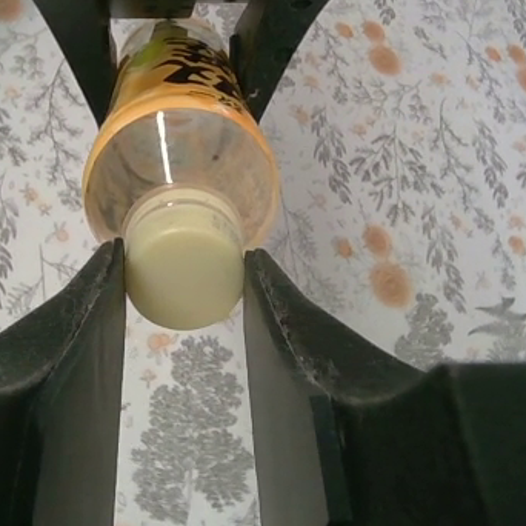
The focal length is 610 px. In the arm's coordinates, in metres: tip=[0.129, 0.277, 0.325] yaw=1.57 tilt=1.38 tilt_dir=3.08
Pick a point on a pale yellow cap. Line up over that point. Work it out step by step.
Pale yellow cap: at (183, 237)
Spot straight below the gripper: (188, 259)
Offset right in the image ~ -0.005 m
Offset up in the image ~ 0.000 m
Image right, in the arm's axes = (cos(yaw), sin(yaw)) = (cos(1.57), sin(1.57)) = (0.001, 1.000)
Image up, in the arm's axes = (-sin(yaw), cos(yaw)) = (-1.000, 0.001)
Move = offset right * image right + offset up * image up = -0.005 * (0.001, 1.000) + 0.000 * (-1.000, 0.001) = (0.000, -0.005) m
Target = tip + move = (0.129, 0.277) + (0.000, -0.005) = (0.129, 0.272) m
Length of the move = sqrt(0.000**2 + (-0.005)**2) = 0.005 m
Lined up before the move (within 0.02 m)? 0.005 < 0.02, so yes
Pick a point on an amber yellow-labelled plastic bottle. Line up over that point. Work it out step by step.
Amber yellow-labelled plastic bottle: at (180, 176)
Spot straight below the gripper: (188, 259)
Offset right in the image ~ 0.000 m
Offset up in the image ~ 0.028 m
Image right, in the arm's axes = (cos(yaw), sin(yaw)) = (cos(1.57), sin(1.57)) = (0.001, 1.000)
Image up, in the arm's axes = (-sin(yaw), cos(yaw)) = (-1.000, 0.001)
Move = offset right * image right + offset up * image up = 0.000 * (0.001, 1.000) + 0.028 * (-1.000, 0.001) = (-0.028, 0.000) m
Target = tip + move = (0.129, 0.277) + (-0.028, 0.000) = (0.101, 0.277) m
Length of the move = sqrt((-0.028)**2 + 0.000**2) = 0.028 m
Lined up before the move (within 0.02 m)? 0.028 >= 0.02, so no
